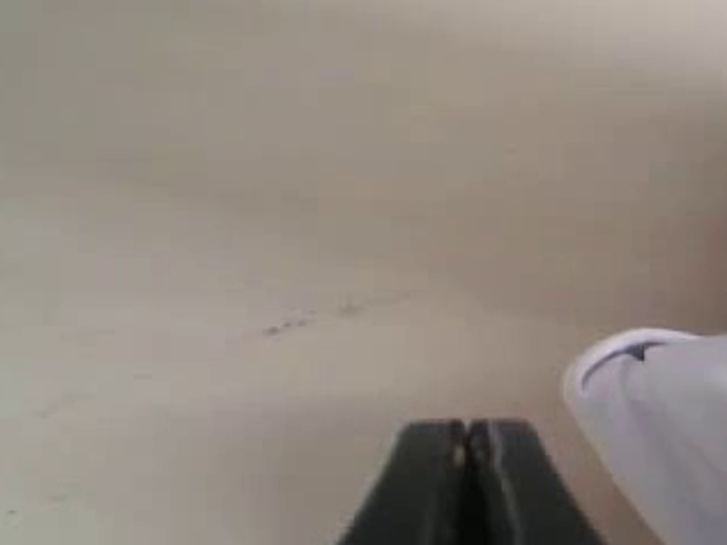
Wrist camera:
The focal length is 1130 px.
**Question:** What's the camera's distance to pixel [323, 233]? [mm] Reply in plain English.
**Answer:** Measured from the camera, pixel [323, 233] is 429 mm away.

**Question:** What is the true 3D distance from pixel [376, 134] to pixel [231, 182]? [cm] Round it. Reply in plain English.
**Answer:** The 3D distance between pixel [376, 134] and pixel [231, 182] comes to 7 cm.

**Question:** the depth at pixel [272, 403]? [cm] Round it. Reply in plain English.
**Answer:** From the viewpoint of this photo, pixel [272, 403] is 36 cm away.

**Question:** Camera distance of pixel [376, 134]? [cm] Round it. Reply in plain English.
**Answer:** The range from the camera to pixel [376, 134] is 49 cm.

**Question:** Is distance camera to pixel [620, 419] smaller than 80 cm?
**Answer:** Yes.

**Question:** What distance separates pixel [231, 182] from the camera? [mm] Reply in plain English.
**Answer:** From the viewpoint of this photo, pixel [231, 182] is 448 mm away.

